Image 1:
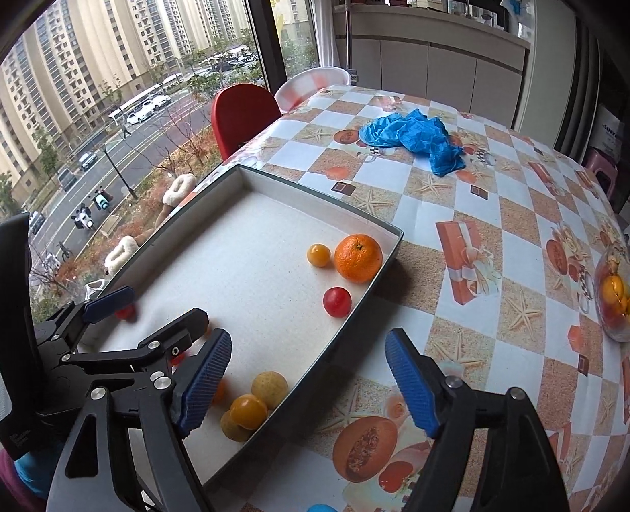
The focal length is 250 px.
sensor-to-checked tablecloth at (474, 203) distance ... 9.8 in.
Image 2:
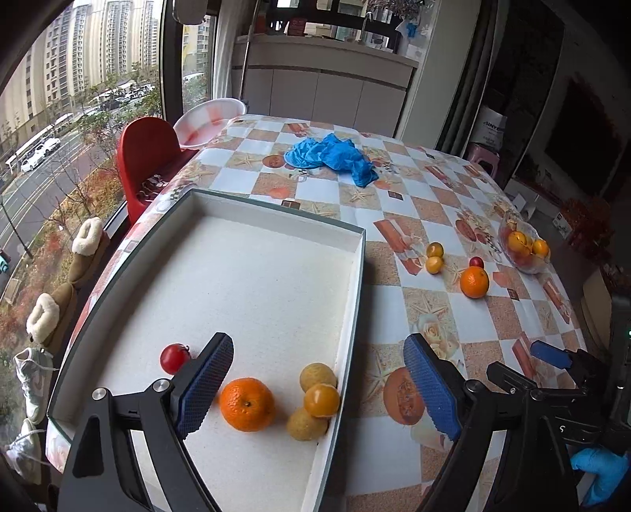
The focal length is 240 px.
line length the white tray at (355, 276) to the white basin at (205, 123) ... 52.4 in.
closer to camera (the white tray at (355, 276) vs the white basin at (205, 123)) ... The white tray.
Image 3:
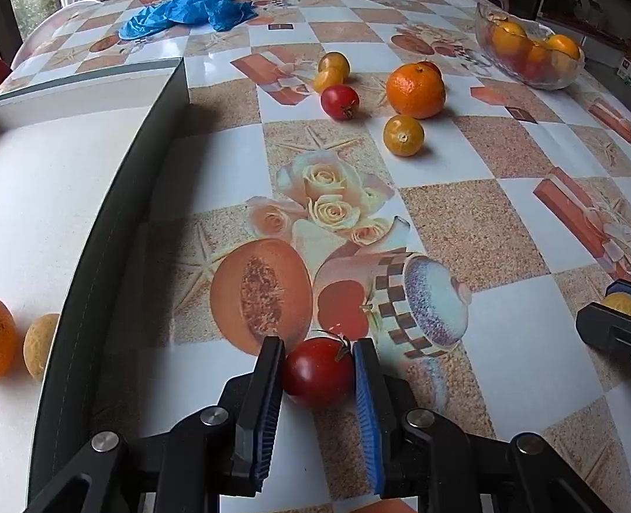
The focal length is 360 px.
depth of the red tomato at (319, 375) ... 4.3 in.
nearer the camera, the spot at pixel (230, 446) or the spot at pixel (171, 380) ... The spot at pixel (230, 446).
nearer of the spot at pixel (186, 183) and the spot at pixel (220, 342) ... The spot at pixel (220, 342).
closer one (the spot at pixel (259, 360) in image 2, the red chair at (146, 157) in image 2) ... The spot at pixel (259, 360) in image 2.
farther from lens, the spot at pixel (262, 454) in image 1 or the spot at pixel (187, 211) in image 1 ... The spot at pixel (187, 211) in image 1.
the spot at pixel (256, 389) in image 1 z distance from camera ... 5.6 in.
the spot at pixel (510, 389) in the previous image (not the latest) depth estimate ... 5.0 in.
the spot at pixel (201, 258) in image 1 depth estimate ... 9.4 in.
